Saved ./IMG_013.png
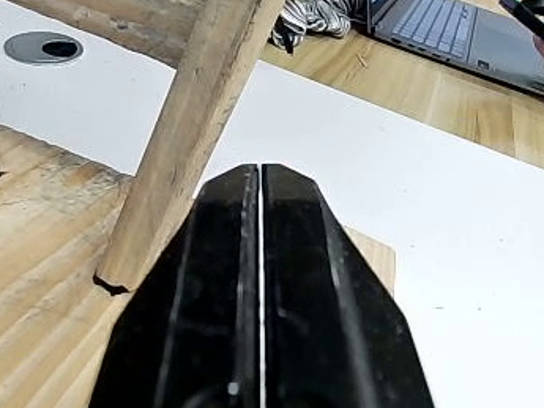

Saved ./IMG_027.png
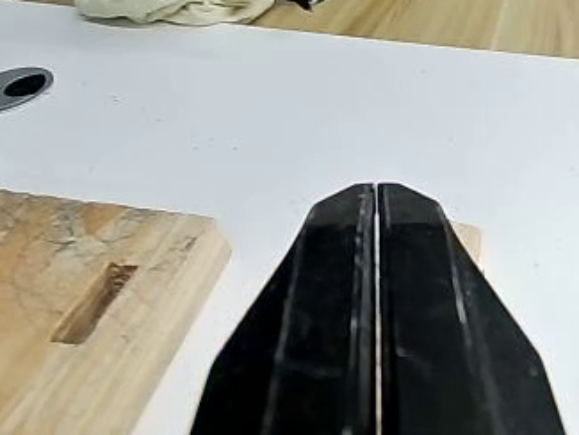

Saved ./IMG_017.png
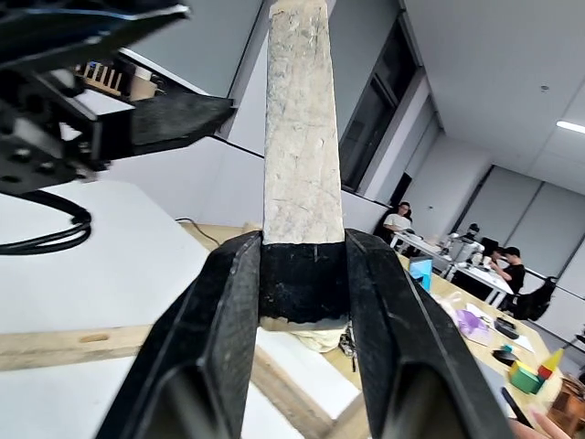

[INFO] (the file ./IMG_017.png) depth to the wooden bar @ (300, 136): 10.3 cm
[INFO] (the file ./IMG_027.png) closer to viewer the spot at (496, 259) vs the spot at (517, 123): The spot at (496, 259)
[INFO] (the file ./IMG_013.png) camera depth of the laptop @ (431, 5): 79.9 cm
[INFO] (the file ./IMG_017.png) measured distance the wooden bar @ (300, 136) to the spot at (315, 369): 48.4 cm
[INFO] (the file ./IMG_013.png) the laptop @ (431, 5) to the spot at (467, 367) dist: 70.8 cm
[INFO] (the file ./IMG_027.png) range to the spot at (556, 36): 39.8 cm
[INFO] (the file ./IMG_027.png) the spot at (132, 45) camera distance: 45.8 cm
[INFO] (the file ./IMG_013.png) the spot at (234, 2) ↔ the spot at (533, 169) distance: 38.9 cm
